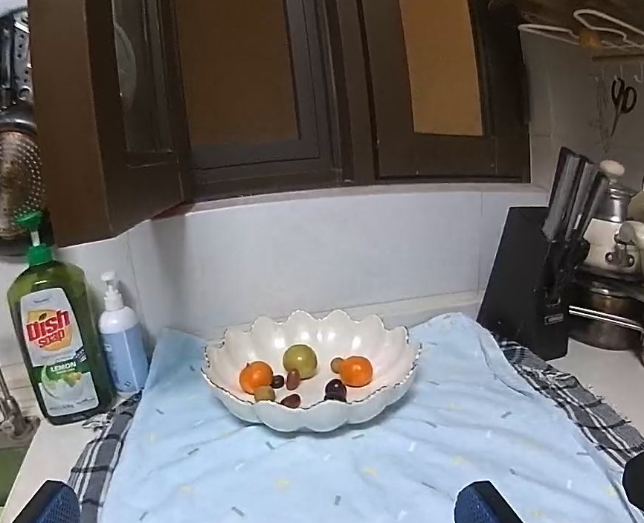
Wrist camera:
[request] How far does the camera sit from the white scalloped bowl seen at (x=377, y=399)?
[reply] 48.1 centimetres.
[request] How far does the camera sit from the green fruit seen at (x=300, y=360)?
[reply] 62.0 centimetres.
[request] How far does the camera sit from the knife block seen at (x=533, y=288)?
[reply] 65.0 centimetres.
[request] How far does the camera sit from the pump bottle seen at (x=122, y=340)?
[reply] 58.9 centimetres.
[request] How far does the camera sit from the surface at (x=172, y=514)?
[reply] 37.5 centimetres.
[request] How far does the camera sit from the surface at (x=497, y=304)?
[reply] 75.1 centimetres.
